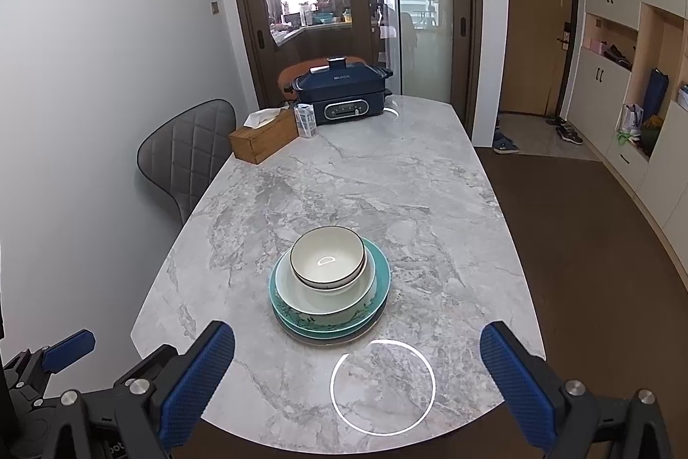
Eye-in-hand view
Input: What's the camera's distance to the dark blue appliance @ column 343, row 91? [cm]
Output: That's 92.1 centimeters.
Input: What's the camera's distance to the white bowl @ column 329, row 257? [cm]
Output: That's 45.7 centimeters.
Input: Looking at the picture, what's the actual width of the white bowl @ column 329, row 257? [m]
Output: Around 0.116 meters, I'd say.
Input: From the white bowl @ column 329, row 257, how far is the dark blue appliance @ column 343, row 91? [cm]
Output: Looks like 69.7 centimeters.
